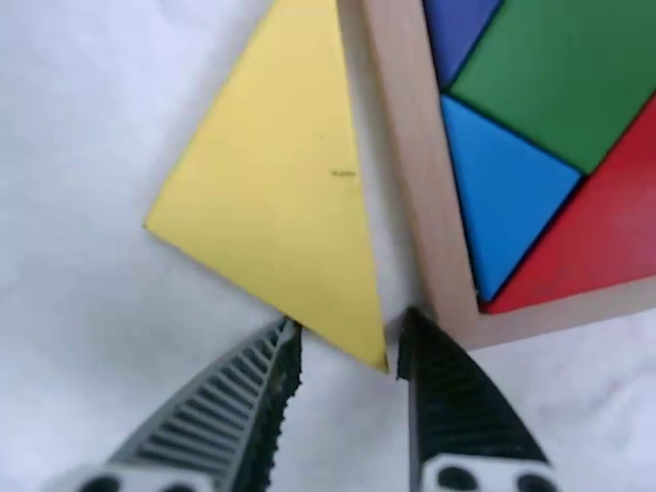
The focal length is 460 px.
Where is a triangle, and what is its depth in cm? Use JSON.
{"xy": [260, 200], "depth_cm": 10.6}
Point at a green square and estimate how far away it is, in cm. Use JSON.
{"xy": [561, 71], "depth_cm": 9.5}
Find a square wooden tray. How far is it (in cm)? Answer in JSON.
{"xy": [395, 21], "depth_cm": 9.2}
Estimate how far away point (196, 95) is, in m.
0.10
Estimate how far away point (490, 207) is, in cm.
10.5
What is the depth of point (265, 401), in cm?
9.6
